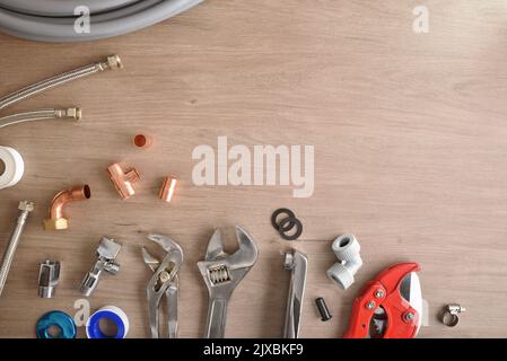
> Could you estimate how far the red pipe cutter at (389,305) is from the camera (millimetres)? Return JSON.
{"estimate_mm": 880}
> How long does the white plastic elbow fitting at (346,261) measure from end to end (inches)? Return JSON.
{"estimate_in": 2.4}
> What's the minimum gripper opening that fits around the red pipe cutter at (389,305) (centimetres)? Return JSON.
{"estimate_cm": 7.9}
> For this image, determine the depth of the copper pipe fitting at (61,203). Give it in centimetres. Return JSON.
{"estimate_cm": 88.0}
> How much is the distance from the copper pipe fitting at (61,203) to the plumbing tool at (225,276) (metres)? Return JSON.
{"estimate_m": 0.203}
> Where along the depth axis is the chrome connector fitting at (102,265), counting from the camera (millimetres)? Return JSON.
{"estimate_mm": 886}
